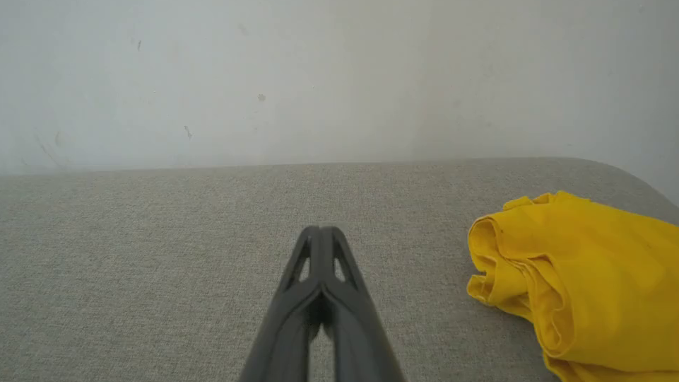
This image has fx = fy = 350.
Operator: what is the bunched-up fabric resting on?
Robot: a flat greyish surface
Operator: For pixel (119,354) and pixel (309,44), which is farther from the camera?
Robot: Of pixel (119,354) and pixel (309,44), the more distant from the viewpoint is pixel (309,44).
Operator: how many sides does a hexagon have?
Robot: six
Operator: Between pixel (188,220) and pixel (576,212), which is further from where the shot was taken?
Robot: Of pixel (576,212) and pixel (188,220), the more remote from the camera is pixel (188,220).
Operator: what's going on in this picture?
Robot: a dark gripper points out over a grey-brown textured surface with a crumpled yellow cloth on the right and a pale, marked wall behind.
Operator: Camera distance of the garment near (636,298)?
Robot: Seen from the camera, the garment near (636,298) lies at a depth of 180 millimeters.
